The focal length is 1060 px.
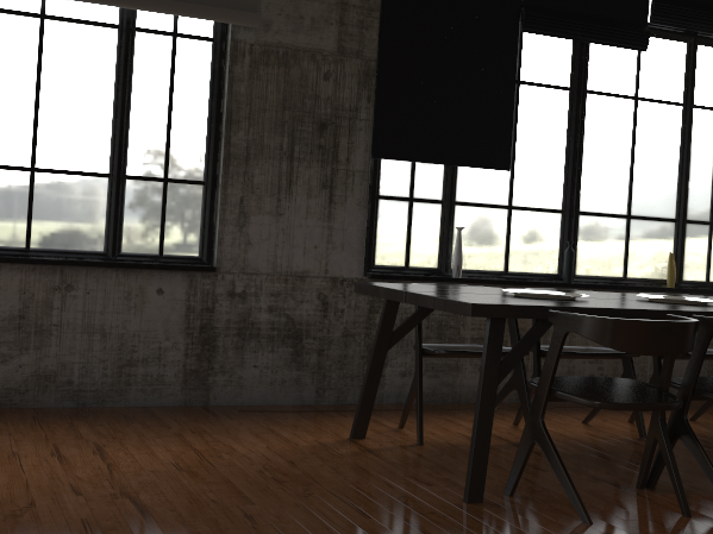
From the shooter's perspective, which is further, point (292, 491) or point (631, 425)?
point (631, 425)

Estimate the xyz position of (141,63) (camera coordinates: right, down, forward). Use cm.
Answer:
(-151, -143, 747)

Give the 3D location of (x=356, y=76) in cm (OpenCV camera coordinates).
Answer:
(0, -144, 796)

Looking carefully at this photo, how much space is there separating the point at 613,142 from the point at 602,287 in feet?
4.15

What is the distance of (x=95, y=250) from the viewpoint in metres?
7.44

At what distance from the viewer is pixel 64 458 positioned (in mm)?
5824

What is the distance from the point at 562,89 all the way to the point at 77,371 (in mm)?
4449

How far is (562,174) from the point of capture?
28.8 feet

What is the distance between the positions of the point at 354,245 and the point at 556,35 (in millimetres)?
2480

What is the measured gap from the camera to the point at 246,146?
25.2 feet

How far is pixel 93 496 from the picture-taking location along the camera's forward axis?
5076mm

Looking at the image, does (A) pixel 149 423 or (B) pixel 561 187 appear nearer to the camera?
(A) pixel 149 423

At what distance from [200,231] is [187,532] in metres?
3.44

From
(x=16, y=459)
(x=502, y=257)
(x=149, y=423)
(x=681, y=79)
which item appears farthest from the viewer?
(x=681, y=79)

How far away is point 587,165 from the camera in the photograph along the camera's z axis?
886 cm

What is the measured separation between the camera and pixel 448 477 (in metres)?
5.82

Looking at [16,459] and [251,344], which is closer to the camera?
[16,459]

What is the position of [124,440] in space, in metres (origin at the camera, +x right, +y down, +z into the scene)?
(-1.36, 1.02, 6.35)

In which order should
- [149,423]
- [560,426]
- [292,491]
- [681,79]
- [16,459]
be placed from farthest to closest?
[681,79], [560,426], [149,423], [16,459], [292,491]

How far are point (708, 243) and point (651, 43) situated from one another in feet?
6.17

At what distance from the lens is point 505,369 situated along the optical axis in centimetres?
542

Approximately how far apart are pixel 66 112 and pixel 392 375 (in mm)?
3074

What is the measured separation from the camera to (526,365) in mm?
8630
